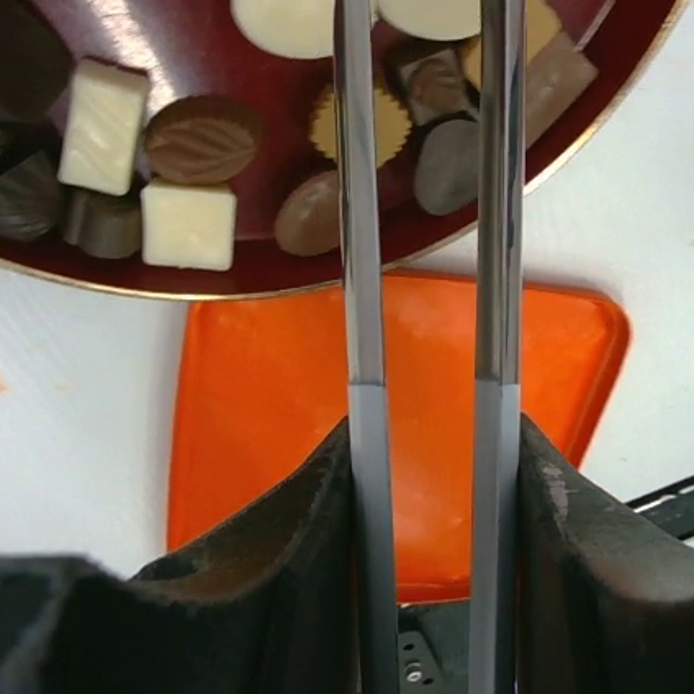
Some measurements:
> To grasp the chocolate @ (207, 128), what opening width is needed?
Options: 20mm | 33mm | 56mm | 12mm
33mm
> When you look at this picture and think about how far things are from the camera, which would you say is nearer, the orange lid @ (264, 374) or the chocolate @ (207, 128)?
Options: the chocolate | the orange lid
the chocolate
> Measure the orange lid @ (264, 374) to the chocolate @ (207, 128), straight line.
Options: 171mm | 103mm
103mm
